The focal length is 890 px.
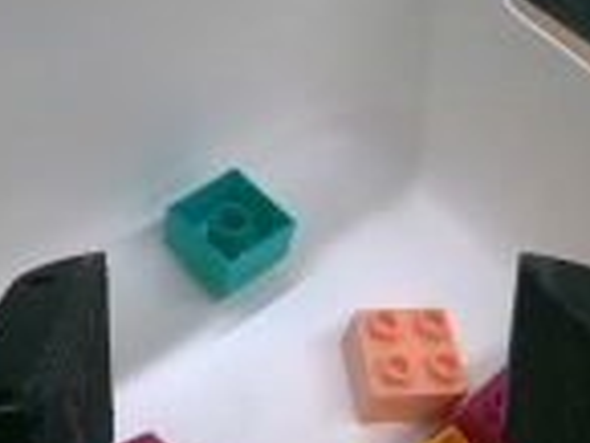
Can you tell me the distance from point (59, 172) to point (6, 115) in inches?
1.38

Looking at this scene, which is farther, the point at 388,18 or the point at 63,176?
the point at 388,18

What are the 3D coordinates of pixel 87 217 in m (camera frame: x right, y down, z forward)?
(-0.069, -0.001, 0.290)

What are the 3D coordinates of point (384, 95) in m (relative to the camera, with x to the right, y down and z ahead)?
(0.032, -0.046, 0.335)

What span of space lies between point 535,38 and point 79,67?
14.3 centimetres

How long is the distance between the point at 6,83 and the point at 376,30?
0.140 meters

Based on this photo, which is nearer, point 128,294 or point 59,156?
point 59,156

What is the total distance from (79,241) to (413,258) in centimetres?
12.1

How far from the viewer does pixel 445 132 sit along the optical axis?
0.330 meters

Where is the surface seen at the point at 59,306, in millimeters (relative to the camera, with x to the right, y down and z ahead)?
(-24, 9, 87)

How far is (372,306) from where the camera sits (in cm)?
31.1

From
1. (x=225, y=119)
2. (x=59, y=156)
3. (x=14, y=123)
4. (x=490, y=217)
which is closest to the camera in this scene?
(x=14, y=123)

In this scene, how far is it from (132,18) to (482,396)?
0.492 ft

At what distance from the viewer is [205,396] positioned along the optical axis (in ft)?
0.908

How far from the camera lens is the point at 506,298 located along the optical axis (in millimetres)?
326

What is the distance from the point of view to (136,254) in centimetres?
30.1

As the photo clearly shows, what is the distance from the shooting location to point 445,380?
0.899 feet

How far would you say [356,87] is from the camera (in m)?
0.334

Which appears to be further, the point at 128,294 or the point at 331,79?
the point at 331,79

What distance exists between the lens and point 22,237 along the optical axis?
270mm

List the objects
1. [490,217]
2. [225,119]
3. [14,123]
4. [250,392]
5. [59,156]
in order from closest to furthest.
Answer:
[14,123] < [59,156] < [250,392] < [225,119] < [490,217]

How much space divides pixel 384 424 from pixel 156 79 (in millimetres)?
131

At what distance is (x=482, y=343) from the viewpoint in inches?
12.30
